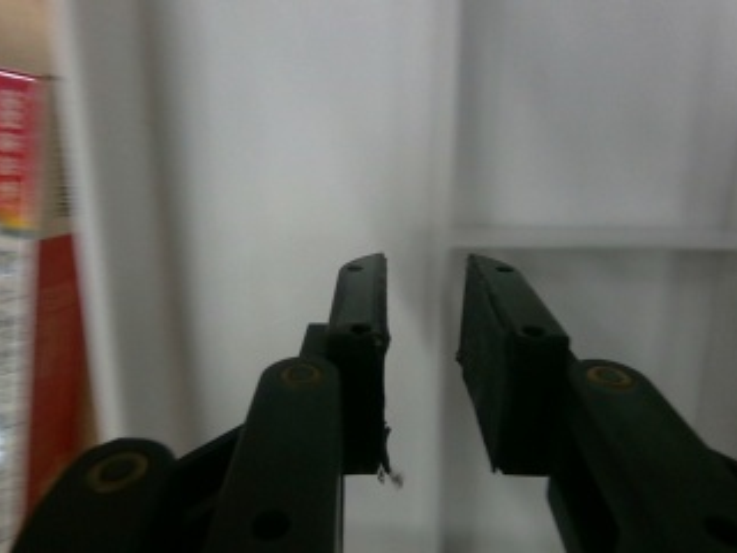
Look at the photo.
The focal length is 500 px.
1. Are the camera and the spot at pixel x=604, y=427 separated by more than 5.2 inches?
No
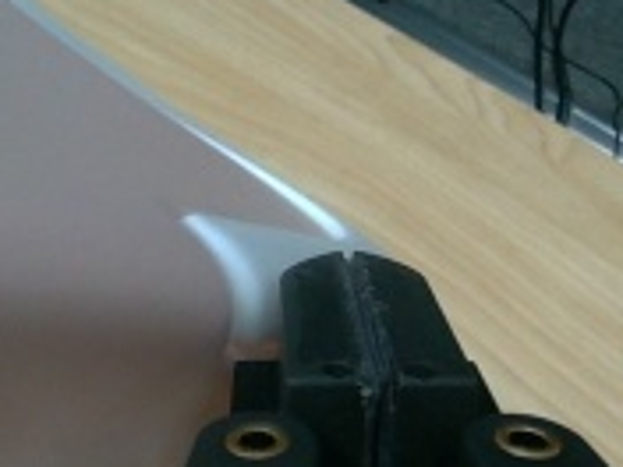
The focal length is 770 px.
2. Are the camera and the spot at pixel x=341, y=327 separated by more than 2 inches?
Yes
